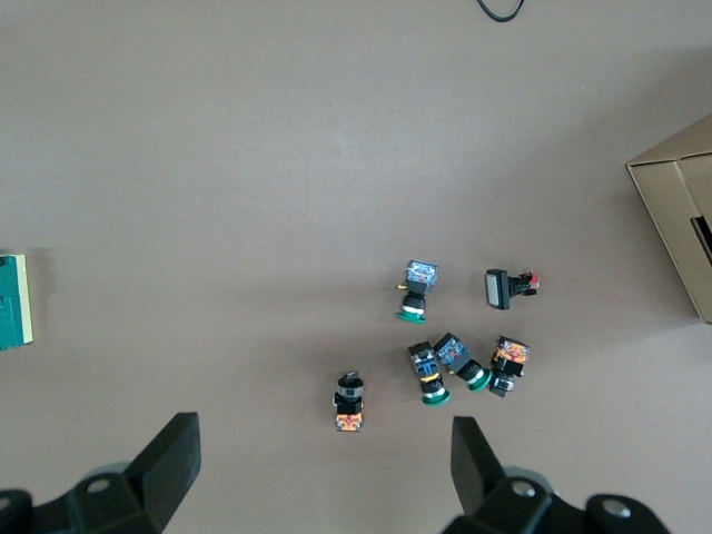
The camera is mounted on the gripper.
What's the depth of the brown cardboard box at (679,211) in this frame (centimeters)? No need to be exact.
That's 52 cm.
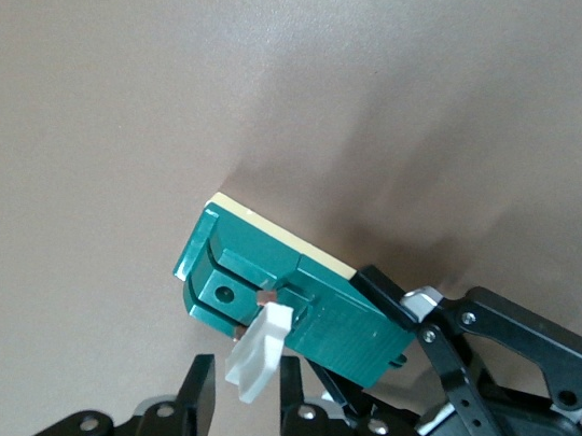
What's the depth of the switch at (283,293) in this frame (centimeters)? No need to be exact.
That's 19 cm.
